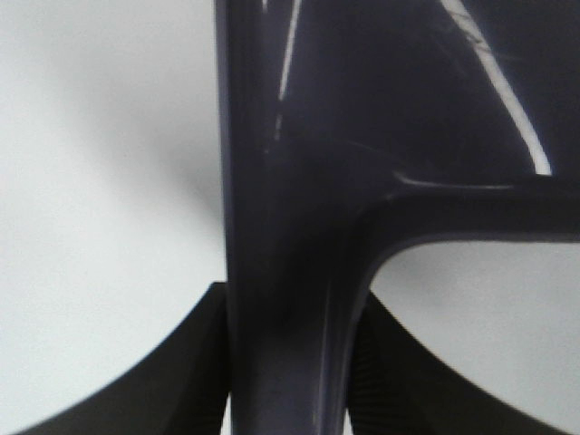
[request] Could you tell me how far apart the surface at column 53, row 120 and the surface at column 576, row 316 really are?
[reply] 0.185m.
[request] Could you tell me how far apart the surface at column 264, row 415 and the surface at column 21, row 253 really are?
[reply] 0.119m.
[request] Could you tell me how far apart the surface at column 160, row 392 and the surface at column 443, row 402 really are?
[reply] 0.043m.
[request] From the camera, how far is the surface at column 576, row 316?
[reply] 0.146m.
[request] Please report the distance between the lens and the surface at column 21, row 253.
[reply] 0.179m.
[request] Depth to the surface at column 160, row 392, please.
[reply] 0.070m.
